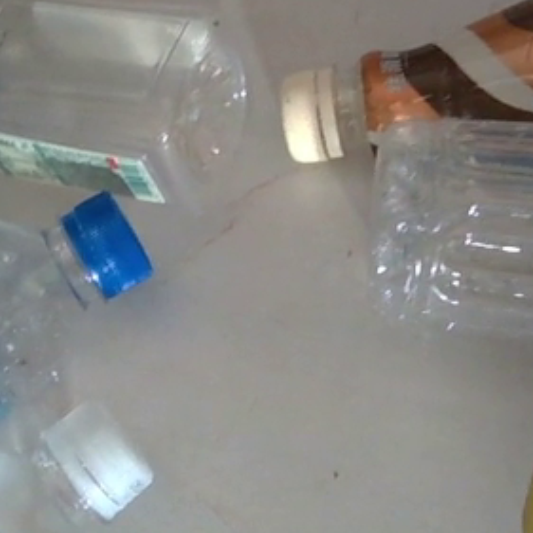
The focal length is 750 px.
Disregarding distance from the camera, which is smaller: the white bottle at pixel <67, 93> or the white cap at pixel <105, 469>?
[A] the white cap [B] the white bottle
Answer: A
In the image, should the white cap at pixel <105, 469> move up or down to reach the white bottle?
[A] down [B] up
Answer: B
